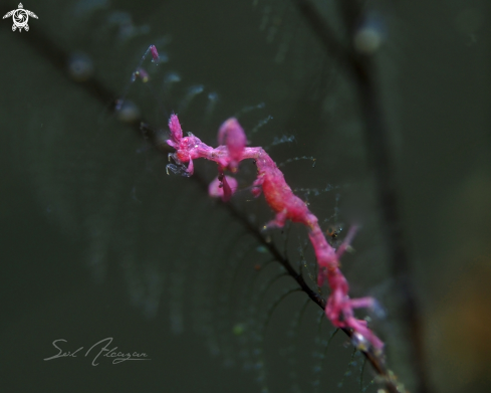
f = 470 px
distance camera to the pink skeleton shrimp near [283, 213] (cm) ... 2.0
